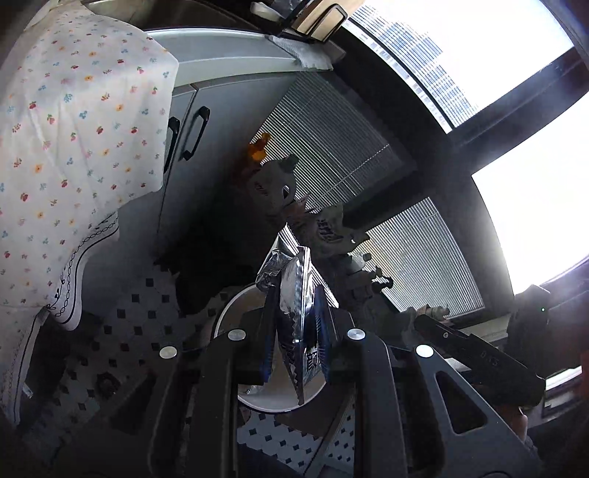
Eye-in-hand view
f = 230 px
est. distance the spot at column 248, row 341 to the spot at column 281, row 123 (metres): 0.764
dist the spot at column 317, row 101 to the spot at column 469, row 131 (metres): 0.478
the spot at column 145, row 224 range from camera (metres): 0.448
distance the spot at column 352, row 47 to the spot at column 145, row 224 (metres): 0.720
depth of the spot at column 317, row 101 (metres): 0.616
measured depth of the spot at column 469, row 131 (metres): 0.458
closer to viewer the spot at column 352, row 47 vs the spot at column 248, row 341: spot at column 248, row 341
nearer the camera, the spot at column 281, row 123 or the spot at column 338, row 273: spot at column 281, row 123
